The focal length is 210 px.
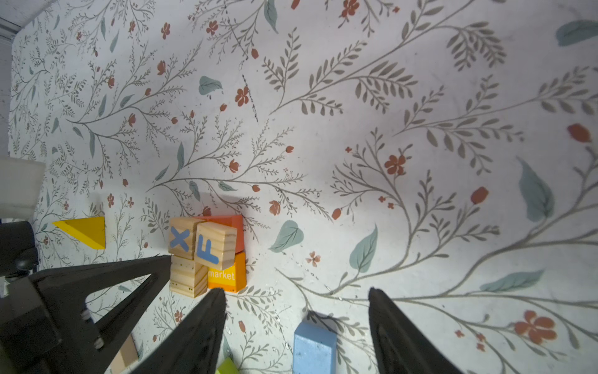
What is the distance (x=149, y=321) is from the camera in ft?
0.787

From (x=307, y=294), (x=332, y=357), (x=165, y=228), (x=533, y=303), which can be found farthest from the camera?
(x=165, y=228)

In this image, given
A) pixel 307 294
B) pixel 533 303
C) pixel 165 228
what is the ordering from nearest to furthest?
pixel 533 303
pixel 307 294
pixel 165 228

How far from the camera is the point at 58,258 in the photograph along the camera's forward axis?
0.337 meters

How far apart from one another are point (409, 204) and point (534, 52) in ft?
0.328

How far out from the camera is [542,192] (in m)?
0.111

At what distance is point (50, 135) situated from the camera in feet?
1.178

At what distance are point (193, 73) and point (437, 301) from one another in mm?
279

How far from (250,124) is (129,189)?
0.192 meters

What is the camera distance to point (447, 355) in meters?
0.126

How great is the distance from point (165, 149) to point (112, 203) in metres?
0.121

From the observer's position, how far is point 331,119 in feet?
0.520

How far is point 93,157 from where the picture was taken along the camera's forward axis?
0.983ft

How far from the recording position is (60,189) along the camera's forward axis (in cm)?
33.9

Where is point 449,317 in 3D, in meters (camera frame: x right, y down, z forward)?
(0.092, 0.076, 0.126)

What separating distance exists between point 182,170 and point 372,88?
19.7 centimetres

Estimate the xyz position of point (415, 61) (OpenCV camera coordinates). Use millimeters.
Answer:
(77, -74, 137)

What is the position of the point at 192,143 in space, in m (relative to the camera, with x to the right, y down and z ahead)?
(-0.109, -0.038, 0.218)

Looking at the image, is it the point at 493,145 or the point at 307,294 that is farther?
the point at 307,294

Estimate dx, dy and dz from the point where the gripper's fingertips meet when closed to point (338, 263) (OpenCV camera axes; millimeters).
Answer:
(32, 5, 59)

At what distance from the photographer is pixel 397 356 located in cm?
7.0

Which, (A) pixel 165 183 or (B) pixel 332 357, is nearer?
(B) pixel 332 357

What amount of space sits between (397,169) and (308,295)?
0.110m

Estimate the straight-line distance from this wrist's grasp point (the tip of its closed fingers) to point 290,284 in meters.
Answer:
0.080

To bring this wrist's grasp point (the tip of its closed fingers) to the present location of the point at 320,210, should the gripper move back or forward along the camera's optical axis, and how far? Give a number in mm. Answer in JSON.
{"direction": "forward", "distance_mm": 66}

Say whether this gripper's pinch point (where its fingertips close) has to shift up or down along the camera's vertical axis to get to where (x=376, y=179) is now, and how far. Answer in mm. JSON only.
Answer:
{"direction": "up", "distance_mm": 52}

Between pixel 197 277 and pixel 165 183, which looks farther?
pixel 165 183
